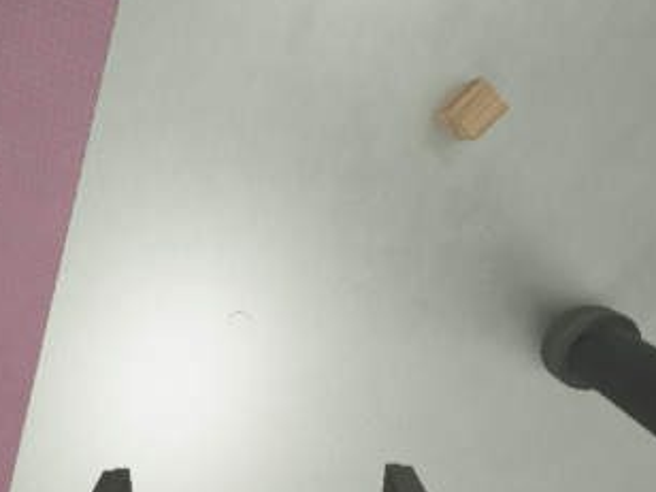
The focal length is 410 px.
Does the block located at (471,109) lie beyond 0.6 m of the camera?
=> no
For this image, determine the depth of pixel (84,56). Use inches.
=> 44.4 in
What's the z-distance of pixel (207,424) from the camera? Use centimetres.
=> 43.8 cm
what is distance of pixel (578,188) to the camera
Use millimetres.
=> 443 mm
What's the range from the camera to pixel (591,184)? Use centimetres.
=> 44.4 cm
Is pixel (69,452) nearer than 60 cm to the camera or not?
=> yes
